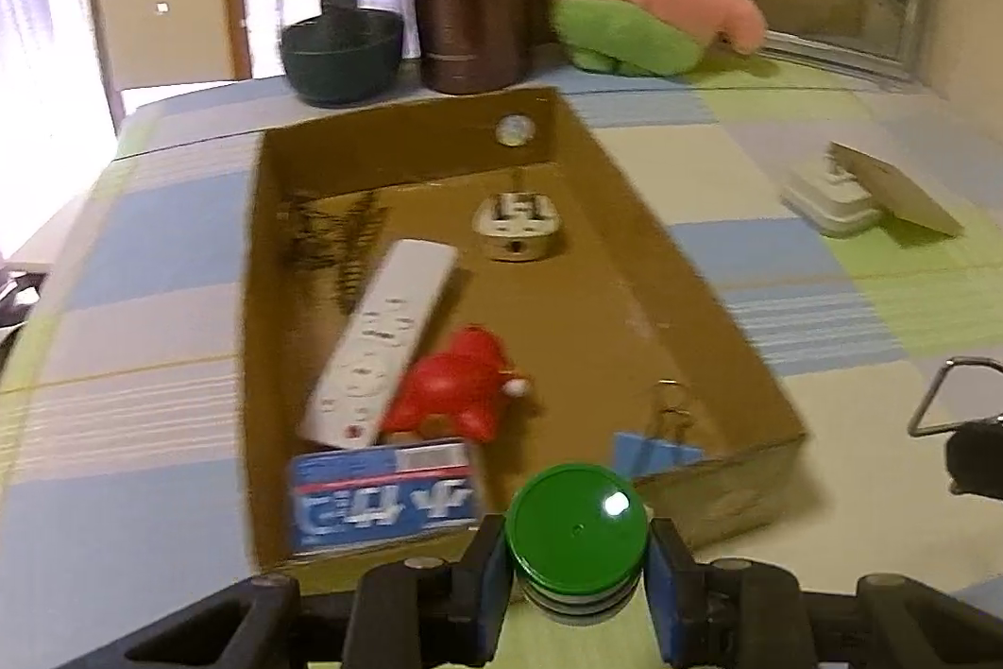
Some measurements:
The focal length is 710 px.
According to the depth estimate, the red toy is 30.8cm from the camera.
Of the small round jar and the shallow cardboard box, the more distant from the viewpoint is the shallow cardboard box.
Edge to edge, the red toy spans 4.9cm.
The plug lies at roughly 42.9cm from the camera.
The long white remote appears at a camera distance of 36.0cm.
